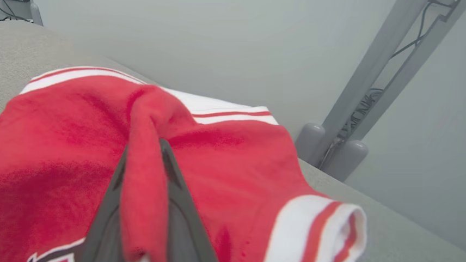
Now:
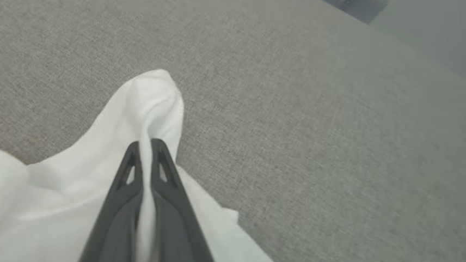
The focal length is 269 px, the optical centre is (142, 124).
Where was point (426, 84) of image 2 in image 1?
[376, 235]
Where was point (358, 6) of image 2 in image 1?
[344, 154]
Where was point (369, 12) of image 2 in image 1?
[355, 159]
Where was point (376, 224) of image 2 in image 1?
out of view
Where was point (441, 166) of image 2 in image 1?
out of view
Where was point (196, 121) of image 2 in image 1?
hidden
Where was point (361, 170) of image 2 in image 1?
out of view
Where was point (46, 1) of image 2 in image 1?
hidden
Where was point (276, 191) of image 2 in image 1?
out of view
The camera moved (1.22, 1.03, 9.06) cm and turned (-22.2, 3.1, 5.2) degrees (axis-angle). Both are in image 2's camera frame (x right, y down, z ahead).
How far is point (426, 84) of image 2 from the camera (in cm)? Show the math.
Same point in image 1: (376, 235)
Lens distortion: too large to triangulate
Depth by eye ≈ 16.8 cm
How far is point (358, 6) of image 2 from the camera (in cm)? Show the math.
Same point in image 1: (344, 154)
Lens distortion: too large to triangulate
Depth by eye ≈ 41.5 cm
